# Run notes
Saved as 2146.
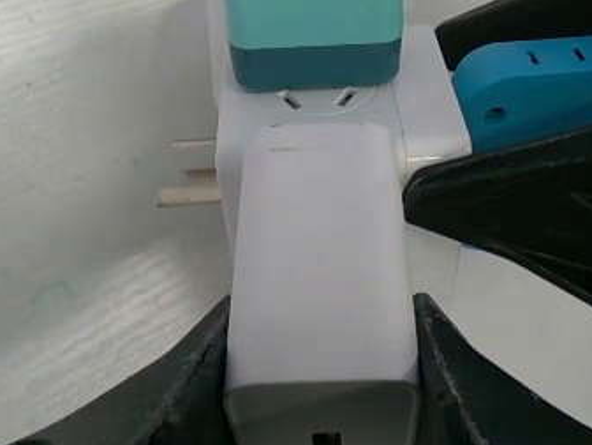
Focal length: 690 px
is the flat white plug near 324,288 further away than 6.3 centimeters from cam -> Yes.
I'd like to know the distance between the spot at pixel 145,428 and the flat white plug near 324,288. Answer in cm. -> 4.1
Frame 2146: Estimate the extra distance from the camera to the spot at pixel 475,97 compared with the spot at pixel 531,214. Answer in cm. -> 2.4
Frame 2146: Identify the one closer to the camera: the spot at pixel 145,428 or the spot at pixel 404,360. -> spot at pixel 145,428
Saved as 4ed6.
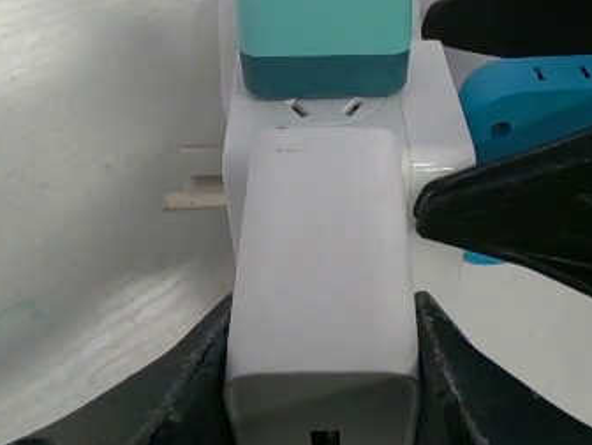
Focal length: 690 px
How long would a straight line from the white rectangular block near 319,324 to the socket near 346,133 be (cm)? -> 4.4
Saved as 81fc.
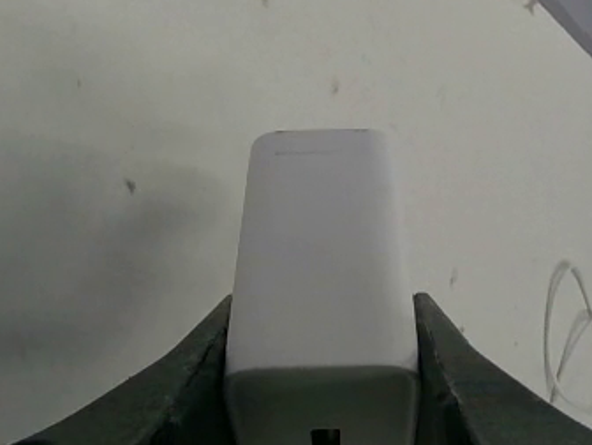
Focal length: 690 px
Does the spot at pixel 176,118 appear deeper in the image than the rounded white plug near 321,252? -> Yes.
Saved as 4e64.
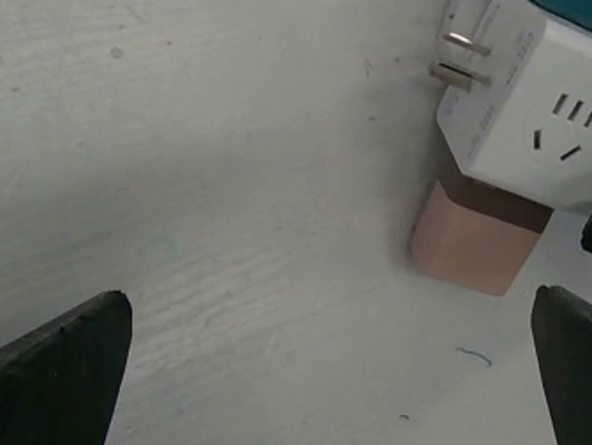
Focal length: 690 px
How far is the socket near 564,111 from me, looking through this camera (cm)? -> 22.1
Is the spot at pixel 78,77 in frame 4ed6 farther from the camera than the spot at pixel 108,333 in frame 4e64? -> Yes.
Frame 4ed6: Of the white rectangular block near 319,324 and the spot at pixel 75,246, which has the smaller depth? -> white rectangular block near 319,324
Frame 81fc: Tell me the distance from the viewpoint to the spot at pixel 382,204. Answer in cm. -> 12.3
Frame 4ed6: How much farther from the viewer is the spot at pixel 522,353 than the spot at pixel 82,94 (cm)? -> 10.7
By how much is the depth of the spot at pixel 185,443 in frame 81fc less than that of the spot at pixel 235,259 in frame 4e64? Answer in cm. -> 15.2
